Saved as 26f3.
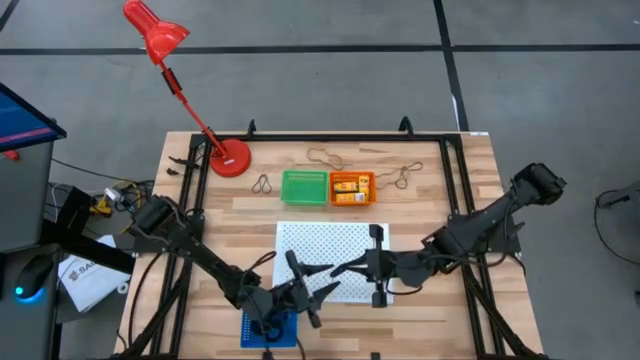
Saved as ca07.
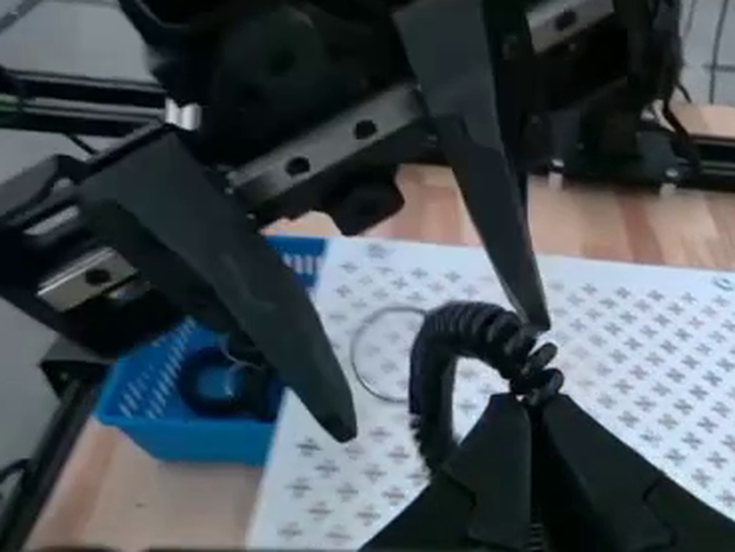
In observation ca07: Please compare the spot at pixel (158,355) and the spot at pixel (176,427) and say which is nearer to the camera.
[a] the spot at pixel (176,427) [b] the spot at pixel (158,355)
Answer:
[a] the spot at pixel (176,427)
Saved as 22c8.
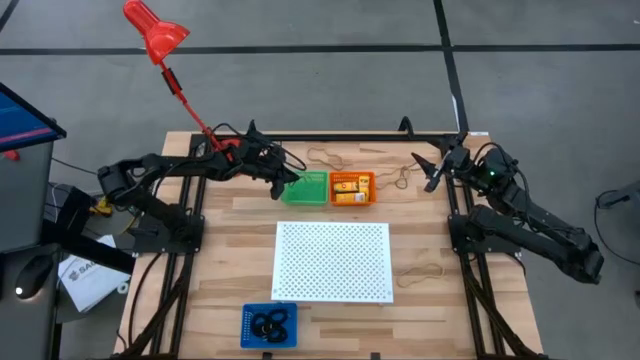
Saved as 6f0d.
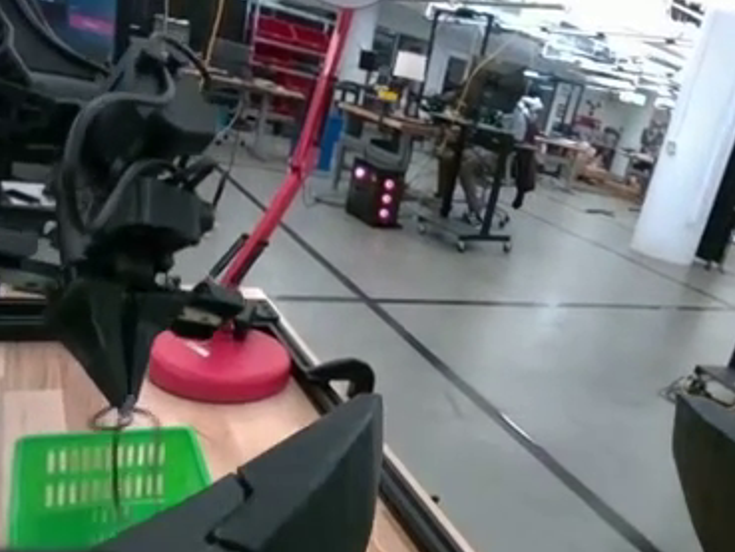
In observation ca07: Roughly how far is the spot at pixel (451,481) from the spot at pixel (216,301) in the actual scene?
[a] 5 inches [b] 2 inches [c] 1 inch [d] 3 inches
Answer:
[a] 5 inches
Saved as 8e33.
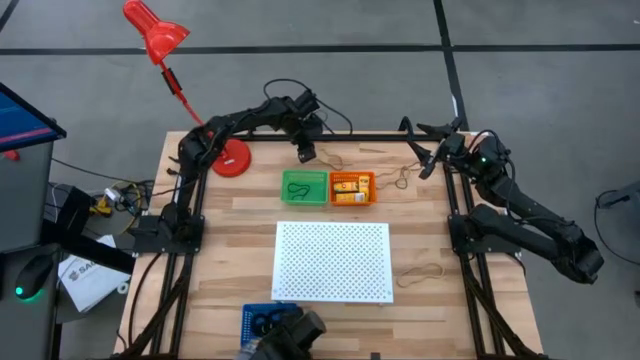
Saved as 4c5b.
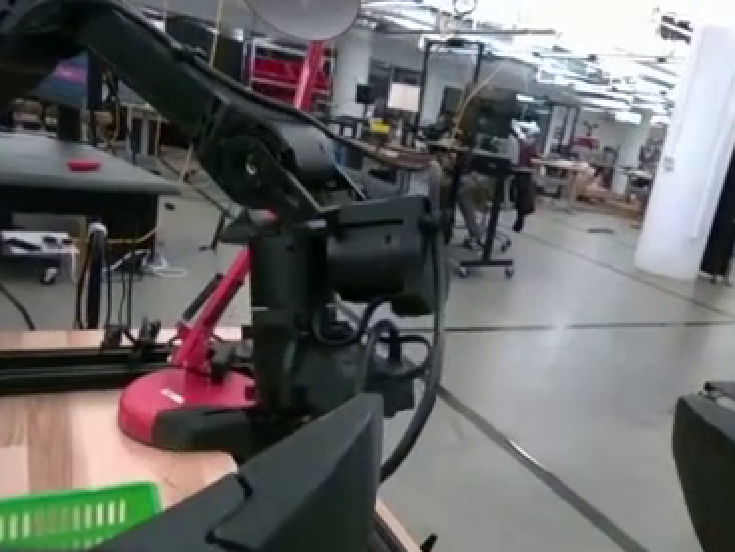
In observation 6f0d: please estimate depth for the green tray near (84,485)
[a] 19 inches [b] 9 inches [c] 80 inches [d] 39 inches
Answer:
[a] 19 inches
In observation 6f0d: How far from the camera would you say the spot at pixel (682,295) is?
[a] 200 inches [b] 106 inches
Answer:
[a] 200 inches
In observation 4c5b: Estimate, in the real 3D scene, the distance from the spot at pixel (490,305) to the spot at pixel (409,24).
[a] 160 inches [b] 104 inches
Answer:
[b] 104 inches
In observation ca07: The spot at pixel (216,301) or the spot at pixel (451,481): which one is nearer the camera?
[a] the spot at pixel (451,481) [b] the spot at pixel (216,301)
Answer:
[a] the spot at pixel (451,481)
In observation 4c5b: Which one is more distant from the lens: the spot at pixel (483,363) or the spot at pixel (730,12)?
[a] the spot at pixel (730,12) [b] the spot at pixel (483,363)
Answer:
[a] the spot at pixel (730,12)
